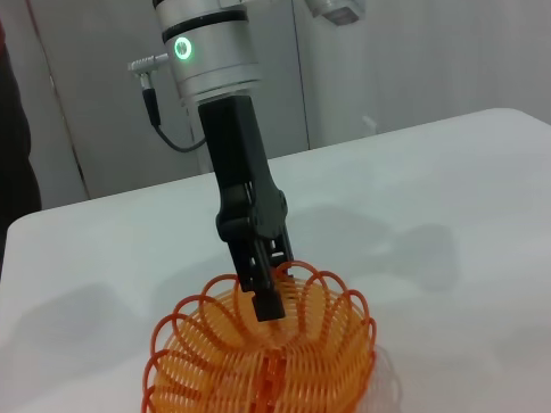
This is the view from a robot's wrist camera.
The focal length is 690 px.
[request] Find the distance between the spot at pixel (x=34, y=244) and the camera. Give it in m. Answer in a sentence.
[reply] The spot at pixel (x=34, y=244) lies at roughly 0.67 m from the camera.
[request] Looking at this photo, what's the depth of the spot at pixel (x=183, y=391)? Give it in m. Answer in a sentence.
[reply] The depth of the spot at pixel (x=183, y=391) is 0.40 m.
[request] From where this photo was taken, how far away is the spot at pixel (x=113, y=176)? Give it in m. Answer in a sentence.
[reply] The range from the camera to the spot at pixel (x=113, y=176) is 2.08 m.
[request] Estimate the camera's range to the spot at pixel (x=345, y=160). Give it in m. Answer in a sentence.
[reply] Looking through the camera, the spot at pixel (x=345, y=160) is about 0.78 m away.
